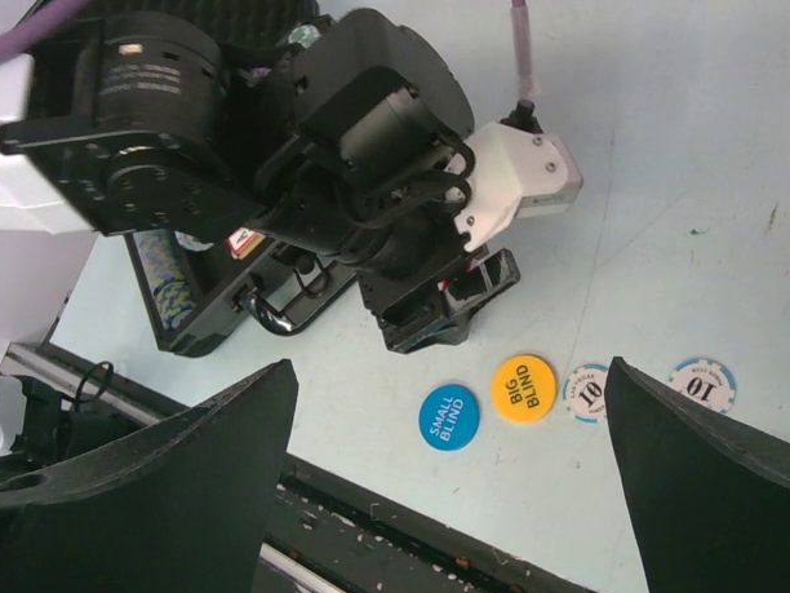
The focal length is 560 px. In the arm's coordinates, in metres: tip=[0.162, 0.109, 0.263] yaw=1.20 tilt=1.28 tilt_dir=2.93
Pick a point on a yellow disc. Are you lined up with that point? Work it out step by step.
Yellow disc: at (523, 384)
Spot straight below the gripper: (628, 455)
Offset right in the picture ~ -0.069 m
Offset up in the picture ~ 0.054 m
Picture right, in the arm's axes = (cos(yaw), sin(yaw)) = (cos(1.20), sin(1.20)) = (0.362, 0.932)
Picture up, in the arm's axes = (-sin(yaw), cos(yaw)) = (-0.932, 0.362)
Move = offset right * picture right + offset up * picture up = -0.069 * (0.362, 0.932) + 0.054 * (-0.932, 0.362) = (-0.075, -0.045) m
Target = tip + move = (0.162, 0.109) + (-0.075, -0.045) = (0.087, 0.064) m
Distance to move = sqrt((-0.075)**2 + (-0.045)**2) = 0.087 m
Lined up (within 0.02 m)? 0.087 >= 0.02, so no
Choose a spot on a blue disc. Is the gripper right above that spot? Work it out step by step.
Blue disc: at (451, 407)
Spot straight below the gripper: (628, 455)
Offset right in the picture ~ -0.129 m
Offset up in the picture ~ 0.041 m
Picture right, in the arm's axes = (cos(yaw), sin(yaw)) = (cos(1.20), sin(1.20)) = (0.362, 0.932)
Picture up, in the arm's axes = (-sin(yaw), cos(yaw)) = (-0.932, 0.362)
Move = offset right * picture right + offset up * picture up = -0.129 * (0.362, 0.932) + 0.041 * (-0.932, 0.362) = (-0.085, -0.105) m
Target = tip + move = (0.162, 0.109) + (-0.085, -0.105) = (0.077, 0.004) m
Distance to move = sqrt((-0.085)**2 + (-0.105)**2) = 0.135 m
Lined up (within 0.02 m)? 0.135 >= 0.02, so no
